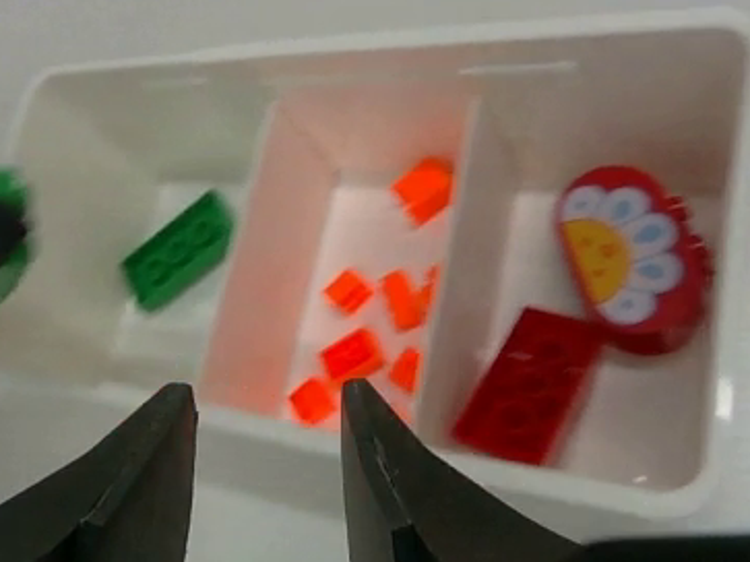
If you rotated this photo by 180 degrees, would the green brick seen at (193,244) be the higher of the two, compared with the red lego seen at (523,406)?
[A] yes [B] no
B

Suppose a light puff of air blows the green brick seen at (193,244) slightly toward the camera's left. Do the green brick seen at (193,244) and the red lego seen at (523,406) end up closer together or further apart?
[A] further apart [B] closer together
A

If a pointer moved straight across the picture from right to left, would it pass the green brick seen at (193,244) before the red lego seen at (523,406)?
[A] no [B] yes
A

If you read the image row by row starting at the bottom edge, which of the green brick seen at (193,244) or the red lego seen at (523,406) comes up first?
[A] the red lego [B] the green brick
A

